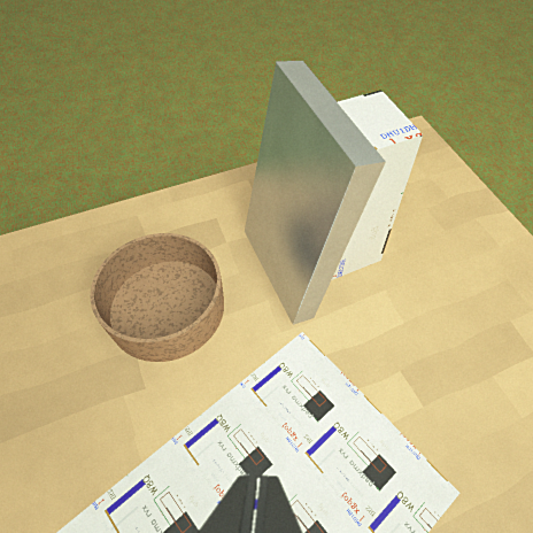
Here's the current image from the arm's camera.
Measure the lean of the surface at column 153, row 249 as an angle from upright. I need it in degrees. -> 2 degrees
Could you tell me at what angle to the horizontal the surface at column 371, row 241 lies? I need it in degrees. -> 90 degrees
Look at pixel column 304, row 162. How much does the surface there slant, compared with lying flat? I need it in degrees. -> 79 degrees
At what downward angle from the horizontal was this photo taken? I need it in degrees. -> 56 degrees
